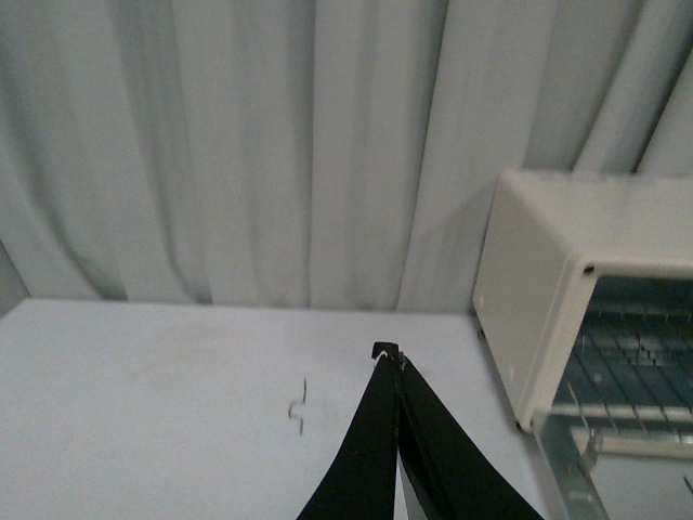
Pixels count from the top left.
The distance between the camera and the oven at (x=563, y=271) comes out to 309 millimeters.
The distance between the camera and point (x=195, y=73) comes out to 412 millimeters.
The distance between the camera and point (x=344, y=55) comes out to 402 millimeters.
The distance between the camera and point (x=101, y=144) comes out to 452 millimeters.
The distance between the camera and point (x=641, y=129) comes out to 449 millimeters.
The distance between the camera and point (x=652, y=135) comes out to 450 millimeters.
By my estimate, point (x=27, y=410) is 423 millimeters from the camera.
